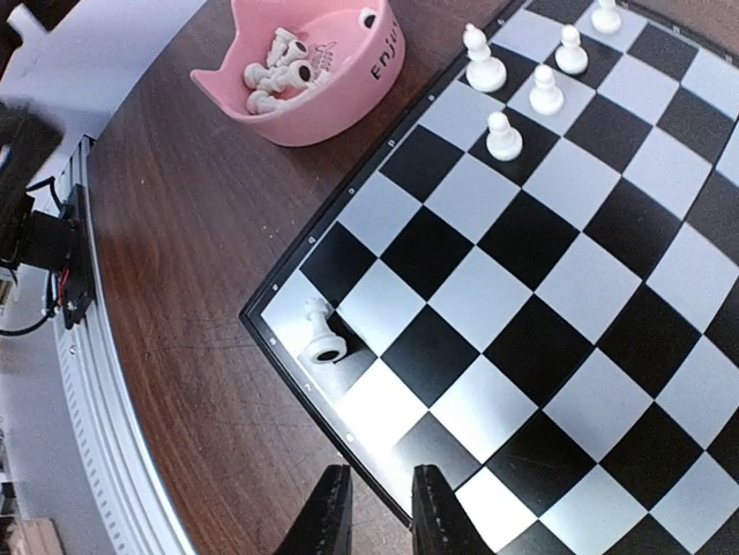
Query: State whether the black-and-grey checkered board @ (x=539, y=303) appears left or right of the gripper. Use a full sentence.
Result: To line up with the black-and-grey checkered board @ (x=539, y=303), the gripper must shift right.
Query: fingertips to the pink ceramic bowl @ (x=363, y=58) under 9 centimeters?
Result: no
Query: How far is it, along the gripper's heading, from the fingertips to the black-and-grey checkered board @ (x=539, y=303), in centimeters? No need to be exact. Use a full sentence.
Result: Along the tool axis, the black-and-grey checkered board @ (x=539, y=303) sits beyond the tool tip by 7 centimeters.
